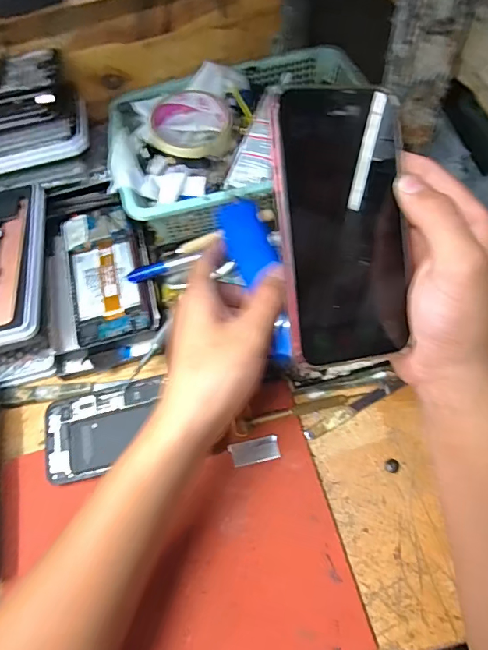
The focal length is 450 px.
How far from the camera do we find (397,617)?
30.9 cm

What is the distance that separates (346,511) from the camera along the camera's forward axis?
0.346m

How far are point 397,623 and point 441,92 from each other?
1.162ft

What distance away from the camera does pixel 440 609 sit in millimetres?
309

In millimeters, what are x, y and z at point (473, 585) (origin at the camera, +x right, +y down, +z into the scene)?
(137, 155, 268)

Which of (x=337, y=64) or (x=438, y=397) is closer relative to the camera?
(x=438, y=397)

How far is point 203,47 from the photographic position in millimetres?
488

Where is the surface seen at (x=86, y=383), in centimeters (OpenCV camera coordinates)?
(-14.7, 5.5, 41.9)

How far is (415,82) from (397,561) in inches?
12.74

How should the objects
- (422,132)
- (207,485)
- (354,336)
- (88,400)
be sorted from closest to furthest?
1. (354,336)
2. (422,132)
3. (207,485)
4. (88,400)

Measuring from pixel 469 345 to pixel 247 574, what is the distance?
226 millimetres

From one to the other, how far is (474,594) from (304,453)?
0.473ft

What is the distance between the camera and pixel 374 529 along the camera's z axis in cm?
33.7

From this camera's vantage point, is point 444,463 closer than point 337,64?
Yes

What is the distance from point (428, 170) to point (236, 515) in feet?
0.903

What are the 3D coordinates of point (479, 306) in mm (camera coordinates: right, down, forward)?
(121, -9, 231)

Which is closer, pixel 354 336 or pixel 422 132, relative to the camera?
pixel 354 336

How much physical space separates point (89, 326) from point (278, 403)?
18.9cm

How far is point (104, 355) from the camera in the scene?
42.9 cm

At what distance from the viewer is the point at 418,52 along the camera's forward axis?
0.263 metres

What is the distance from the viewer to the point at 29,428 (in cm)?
40.9

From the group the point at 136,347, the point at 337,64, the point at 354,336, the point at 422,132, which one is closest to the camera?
the point at 354,336

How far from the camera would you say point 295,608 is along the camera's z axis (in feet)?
1.038
